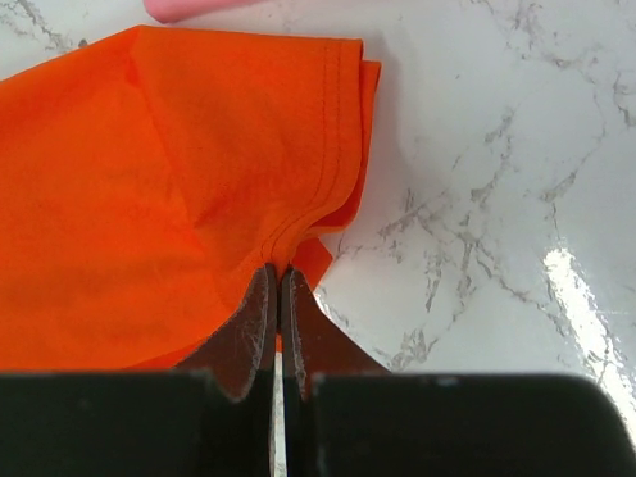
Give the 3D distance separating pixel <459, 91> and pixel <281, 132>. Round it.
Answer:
8 centimeters.
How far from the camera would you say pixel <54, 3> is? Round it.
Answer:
30 centimeters.
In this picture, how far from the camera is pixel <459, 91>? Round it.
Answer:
22 centimeters.
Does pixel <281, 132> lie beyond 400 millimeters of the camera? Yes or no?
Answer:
No.
